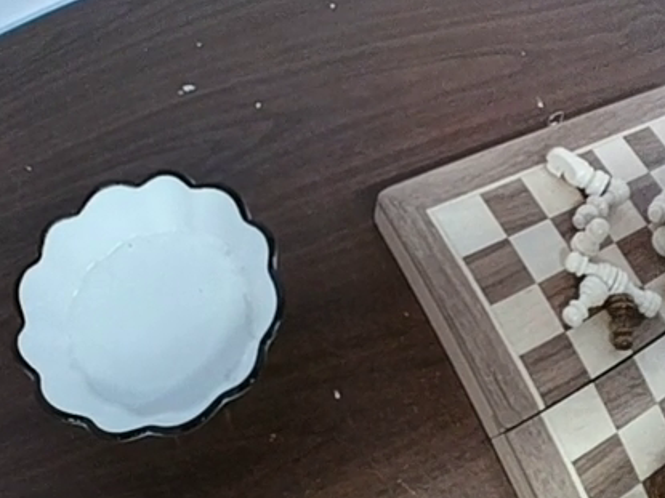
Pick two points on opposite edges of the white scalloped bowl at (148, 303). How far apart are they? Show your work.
Real span: about 13.5 cm
Opposite edges: (38, 390), (257, 225)
Apparent span = sqrt((257 - 38)^2 + (390 - 225)^2) = 274 px
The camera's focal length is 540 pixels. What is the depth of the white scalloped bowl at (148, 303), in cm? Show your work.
Distance = focal length * real span / apparent span = 540 * 13.5 / 274 = 26.6 cm
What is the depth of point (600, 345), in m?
0.24
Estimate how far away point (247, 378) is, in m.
0.23
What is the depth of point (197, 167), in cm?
33.6
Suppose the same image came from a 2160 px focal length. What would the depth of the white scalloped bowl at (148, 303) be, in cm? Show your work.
Distance = focal length * real span / apparent span = 2160 * 13.5 / 274 = 106.4 cm
